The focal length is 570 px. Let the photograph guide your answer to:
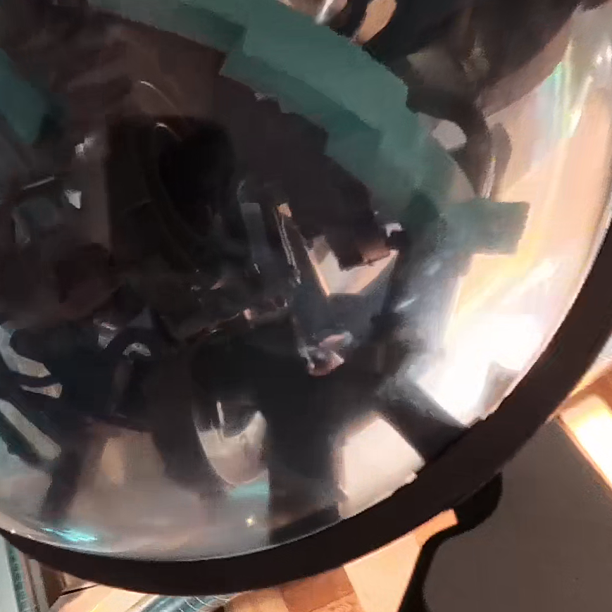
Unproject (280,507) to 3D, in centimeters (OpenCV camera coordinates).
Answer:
(-0.4, 3.1, 8.4)

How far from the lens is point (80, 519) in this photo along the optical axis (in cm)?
7.9

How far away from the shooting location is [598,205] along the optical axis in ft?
0.30

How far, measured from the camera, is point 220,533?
0.272ft

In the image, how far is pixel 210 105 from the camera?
0.07m

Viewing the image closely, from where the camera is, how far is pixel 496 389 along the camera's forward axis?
0.294ft

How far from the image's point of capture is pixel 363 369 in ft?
0.27

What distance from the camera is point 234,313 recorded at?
75 mm

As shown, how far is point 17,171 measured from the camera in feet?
0.22

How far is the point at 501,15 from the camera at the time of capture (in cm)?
8.2
